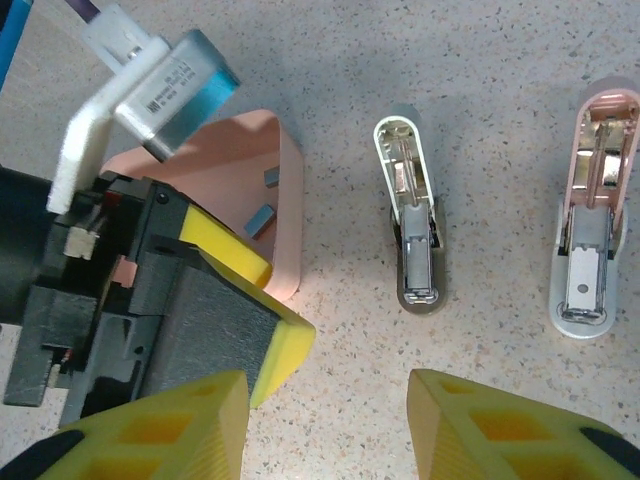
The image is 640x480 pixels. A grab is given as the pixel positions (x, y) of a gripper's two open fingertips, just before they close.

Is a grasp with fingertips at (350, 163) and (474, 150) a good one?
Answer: Yes

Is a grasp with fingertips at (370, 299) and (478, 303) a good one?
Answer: No

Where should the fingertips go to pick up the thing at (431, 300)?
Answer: [[390, 262], [432, 114]]

